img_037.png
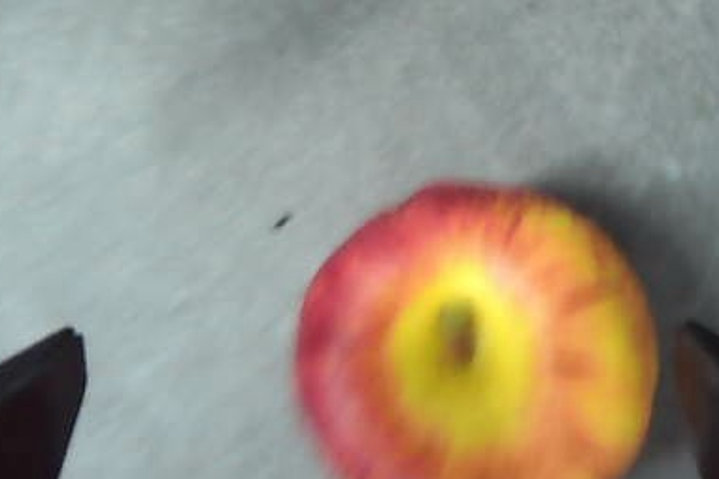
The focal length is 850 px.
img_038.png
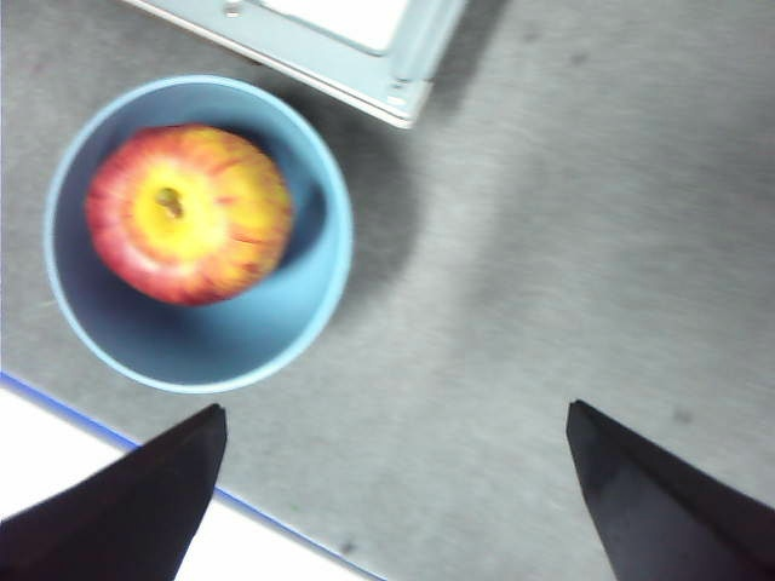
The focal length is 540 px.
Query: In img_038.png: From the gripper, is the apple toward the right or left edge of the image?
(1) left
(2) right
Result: 1
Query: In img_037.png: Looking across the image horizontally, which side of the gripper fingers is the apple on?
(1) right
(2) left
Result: 1
